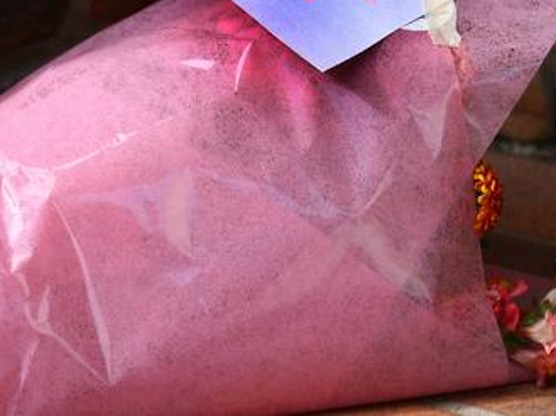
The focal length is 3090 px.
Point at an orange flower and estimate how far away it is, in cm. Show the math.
Pixel: (485, 198)
Endpoints: (484, 161), (484, 235)
Apparent span = 235 - 161 = 74 px
Real span ≈ 3.6 cm
Distance from the camera = focal length · real span / apparent span = 3090 · 3.6 / 74 = 150.3 cm
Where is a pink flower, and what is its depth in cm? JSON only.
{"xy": [555, 344], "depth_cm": 148.7}
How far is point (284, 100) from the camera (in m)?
1.488
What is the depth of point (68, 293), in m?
1.425
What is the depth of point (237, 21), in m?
1.531
